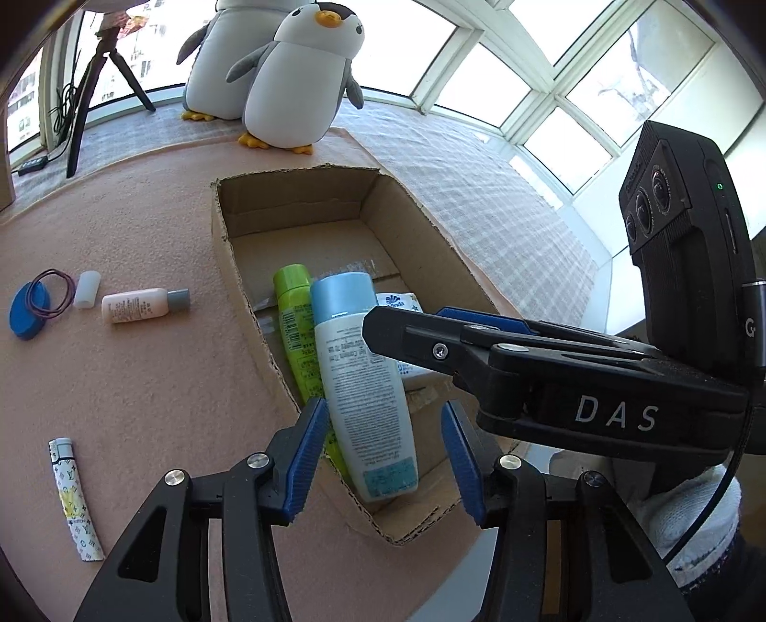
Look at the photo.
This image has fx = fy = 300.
For grasp planning, which is the physically smaller object: the blue lid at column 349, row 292 or the white bottle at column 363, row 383?
blue lid
With respect to the image's vertical axis, is the white bottle displaced down or up from the cardboard box at column 331, row 219?
down
Relative to the camera, is the white bottle closer or farther than the cardboard box at column 331, row 219?
closer
Destination is the blue lid. Moving the cardboard box at column 331, row 219 there: closer to the camera or farther from the camera?
closer
